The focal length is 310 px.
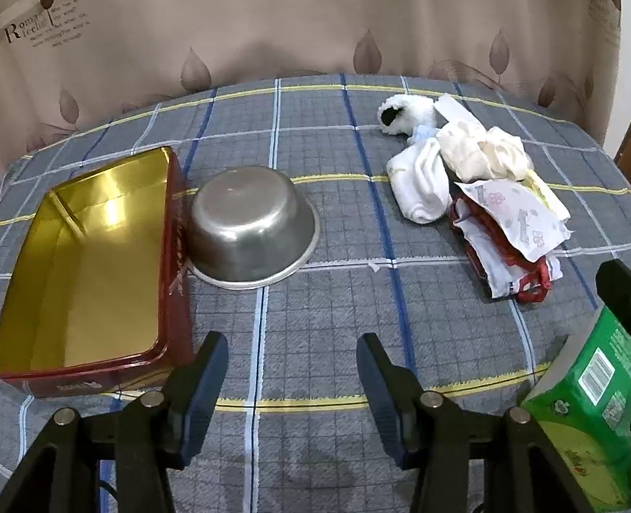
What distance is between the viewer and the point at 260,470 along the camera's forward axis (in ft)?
0.509

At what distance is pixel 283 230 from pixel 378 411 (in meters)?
0.173

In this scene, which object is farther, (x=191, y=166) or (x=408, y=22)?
(x=408, y=22)

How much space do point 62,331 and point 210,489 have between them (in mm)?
194

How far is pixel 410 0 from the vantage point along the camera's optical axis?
344mm

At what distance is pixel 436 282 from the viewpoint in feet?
0.777

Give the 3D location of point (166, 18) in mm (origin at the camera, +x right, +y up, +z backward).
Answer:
(-220, 368, -333)

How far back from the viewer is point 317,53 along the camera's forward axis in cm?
42.8

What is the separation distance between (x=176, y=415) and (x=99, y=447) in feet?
0.085

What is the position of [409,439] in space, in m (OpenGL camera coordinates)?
(0.024, -0.046, -0.066)

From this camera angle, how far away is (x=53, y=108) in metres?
0.407

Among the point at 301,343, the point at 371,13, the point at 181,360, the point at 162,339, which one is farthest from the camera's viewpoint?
the point at 371,13

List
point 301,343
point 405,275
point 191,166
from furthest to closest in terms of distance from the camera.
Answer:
point 191,166 → point 405,275 → point 301,343

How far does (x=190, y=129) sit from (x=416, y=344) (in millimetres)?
400

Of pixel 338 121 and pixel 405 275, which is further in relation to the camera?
pixel 338 121

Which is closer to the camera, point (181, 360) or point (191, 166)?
point (181, 360)

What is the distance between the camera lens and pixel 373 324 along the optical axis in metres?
0.216

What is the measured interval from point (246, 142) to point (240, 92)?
5.70 inches

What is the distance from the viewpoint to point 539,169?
343 millimetres

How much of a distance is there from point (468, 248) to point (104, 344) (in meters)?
0.321

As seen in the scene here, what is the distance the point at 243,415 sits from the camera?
0.177 meters

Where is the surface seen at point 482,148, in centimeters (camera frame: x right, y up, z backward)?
(16.4, 10.3, -25.9)

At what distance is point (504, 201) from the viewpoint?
0.716ft
